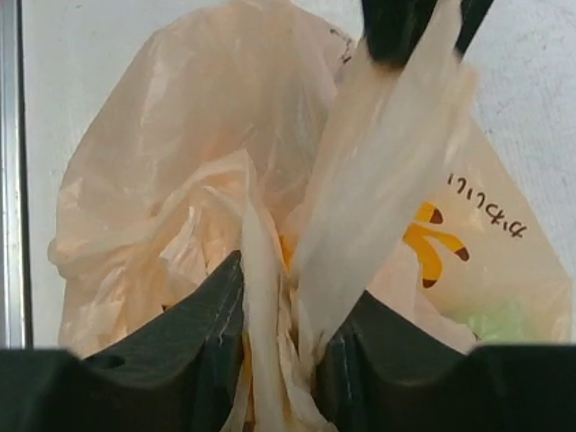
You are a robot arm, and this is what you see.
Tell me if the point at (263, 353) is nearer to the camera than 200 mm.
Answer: yes
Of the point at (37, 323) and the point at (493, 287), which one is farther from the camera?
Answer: My answer is the point at (37, 323).
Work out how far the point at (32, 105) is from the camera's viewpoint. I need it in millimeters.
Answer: I'd estimate 367 mm.
